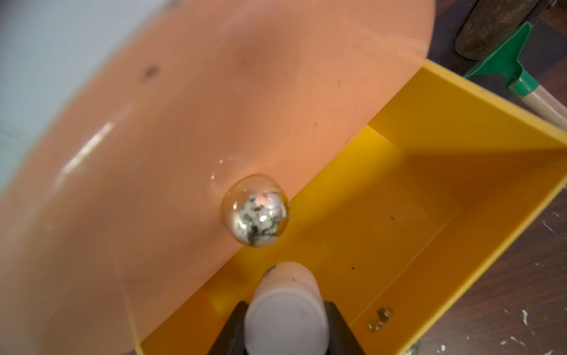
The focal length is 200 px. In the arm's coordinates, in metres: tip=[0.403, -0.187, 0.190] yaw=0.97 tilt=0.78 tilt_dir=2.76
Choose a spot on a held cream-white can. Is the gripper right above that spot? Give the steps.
Held cream-white can: at (283, 285)
Where the gripper would land: (284, 306)
Offset right in the image ~ 0.004 m
Offset up in the image ~ 0.011 m
Image right, in the arm's axes = (cos(yaw), sin(yaw)) = (cos(0.97), sin(0.97)) = (0.565, 0.825)
Image up, in the arm's axes = (-sin(yaw), cos(yaw)) = (-0.825, 0.565)
Move = offset right * image right + offset up * image up = 0.004 * (0.565, 0.825) + 0.011 * (-0.825, 0.565) = (-0.007, 0.010) m
Goal = tip + move = (0.403, -0.187) + (-0.007, 0.010) = (0.396, -0.177) m
Distance to move = sqrt((-0.007)**2 + 0.010**2) = 0.012 m
Lined up (within 0.02 m)? 0.012 < 0.02, so yes
